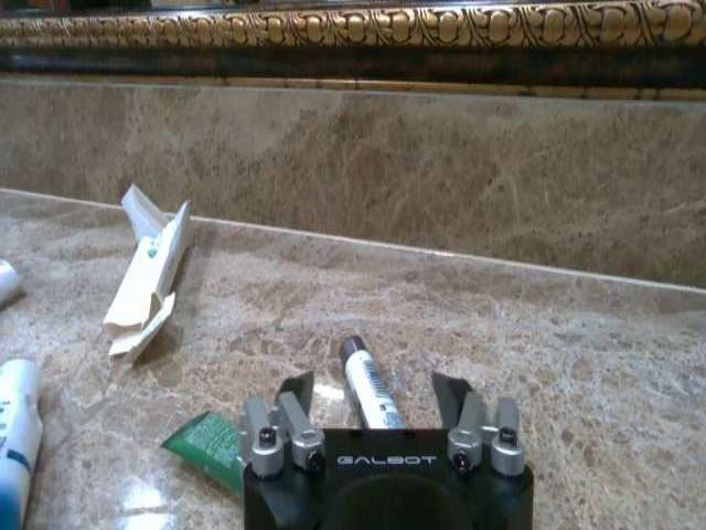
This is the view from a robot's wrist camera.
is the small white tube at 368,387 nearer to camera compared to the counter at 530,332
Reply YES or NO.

YES

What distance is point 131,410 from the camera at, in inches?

11 inches

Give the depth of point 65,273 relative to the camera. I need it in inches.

16 inches

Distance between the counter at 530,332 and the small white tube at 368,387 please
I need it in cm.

15 centimetres

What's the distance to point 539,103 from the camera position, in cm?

30 centimetres

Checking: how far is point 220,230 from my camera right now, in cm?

44 centimetres

